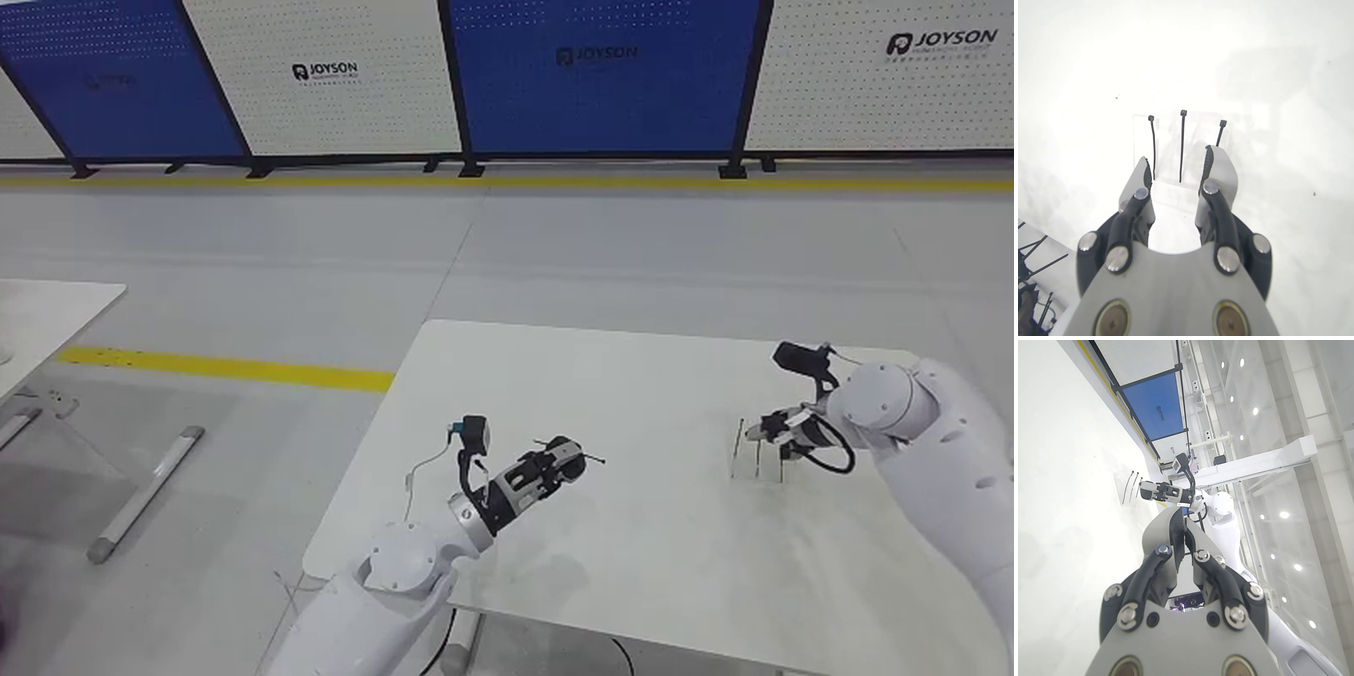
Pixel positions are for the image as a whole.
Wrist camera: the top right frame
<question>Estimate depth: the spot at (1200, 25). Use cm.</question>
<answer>Roughly 12.3 cm.</answer>
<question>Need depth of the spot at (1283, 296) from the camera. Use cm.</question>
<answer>Roughly 19.4 cm.</answer>
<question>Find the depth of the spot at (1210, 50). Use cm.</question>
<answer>Roughly 12.8 cm.</answer>
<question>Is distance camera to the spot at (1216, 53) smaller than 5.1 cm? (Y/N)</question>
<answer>N.</answer>
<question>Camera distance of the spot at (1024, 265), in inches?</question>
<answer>Roughly 63.0 in.</answer>
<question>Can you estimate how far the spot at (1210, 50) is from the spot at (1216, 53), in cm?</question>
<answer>Roughly 0.6 cm.</answer>
